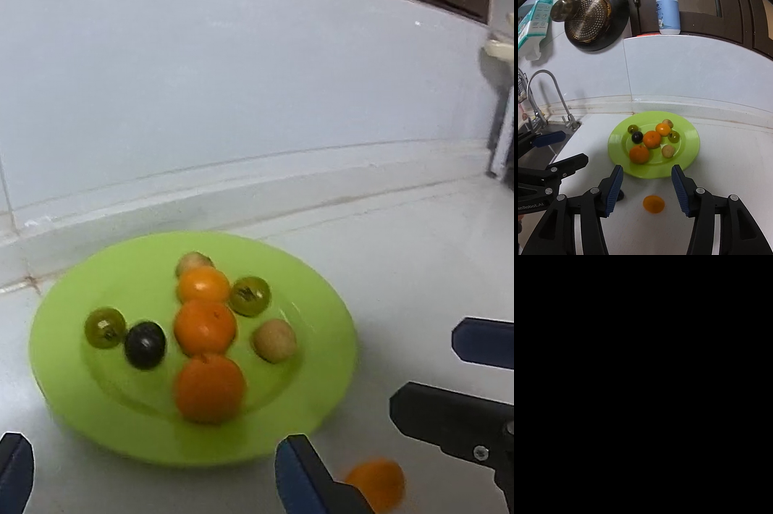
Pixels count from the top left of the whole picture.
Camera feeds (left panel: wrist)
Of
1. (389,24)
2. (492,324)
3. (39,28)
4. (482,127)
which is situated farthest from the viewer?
(482,127)

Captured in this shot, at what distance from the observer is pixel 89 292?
312mm

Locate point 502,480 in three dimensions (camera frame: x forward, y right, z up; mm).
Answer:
(94, 69, -53)

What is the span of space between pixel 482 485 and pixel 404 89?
1.439 feet

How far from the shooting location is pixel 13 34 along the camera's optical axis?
250 mm

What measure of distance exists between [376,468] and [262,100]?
1.062ft

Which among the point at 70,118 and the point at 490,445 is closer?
the point at 490,445

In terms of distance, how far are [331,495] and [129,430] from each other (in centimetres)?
16.6

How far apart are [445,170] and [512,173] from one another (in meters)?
0.165

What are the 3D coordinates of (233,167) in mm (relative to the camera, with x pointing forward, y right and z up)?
(423, -20, 86)

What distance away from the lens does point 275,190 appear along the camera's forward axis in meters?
0.448

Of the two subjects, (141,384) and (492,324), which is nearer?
(492,324)

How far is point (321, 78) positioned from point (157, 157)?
189 millimetres

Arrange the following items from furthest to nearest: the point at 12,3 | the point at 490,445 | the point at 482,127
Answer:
the point at 482,127 > the point at 12,3 > the point at 490,445

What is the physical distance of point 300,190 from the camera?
46.8cm

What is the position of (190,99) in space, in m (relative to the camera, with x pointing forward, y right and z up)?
(0.361, -0.051, 0.135)

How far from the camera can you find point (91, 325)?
270 millimetres

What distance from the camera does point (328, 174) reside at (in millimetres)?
481

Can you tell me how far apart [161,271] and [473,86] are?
55.3 cm

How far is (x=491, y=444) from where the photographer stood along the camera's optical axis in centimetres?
10.5

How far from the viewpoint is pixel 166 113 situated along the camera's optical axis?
0.355 metres

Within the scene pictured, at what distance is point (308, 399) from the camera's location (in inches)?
10.06

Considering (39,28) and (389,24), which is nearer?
(39,28)
